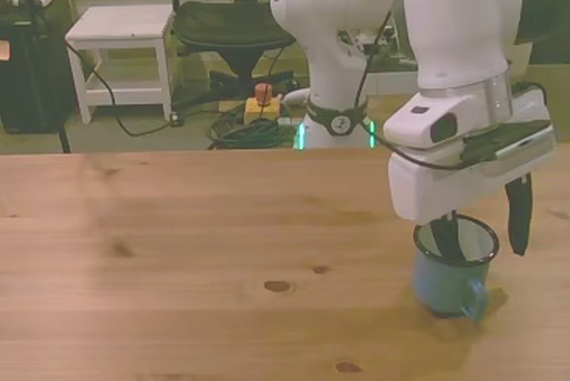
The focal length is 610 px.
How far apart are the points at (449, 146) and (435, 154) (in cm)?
1.6
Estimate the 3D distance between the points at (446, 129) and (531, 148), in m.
0.131
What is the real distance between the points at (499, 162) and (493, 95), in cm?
8.6
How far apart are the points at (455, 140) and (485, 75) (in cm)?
6.6
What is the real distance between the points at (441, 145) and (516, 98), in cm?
12.4
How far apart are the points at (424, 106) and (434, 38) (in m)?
0.067
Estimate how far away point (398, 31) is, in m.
0.651
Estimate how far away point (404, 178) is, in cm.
60.3
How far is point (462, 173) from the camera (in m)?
0.622
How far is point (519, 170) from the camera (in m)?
0.651
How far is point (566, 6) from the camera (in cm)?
62.5
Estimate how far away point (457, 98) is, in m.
0.586
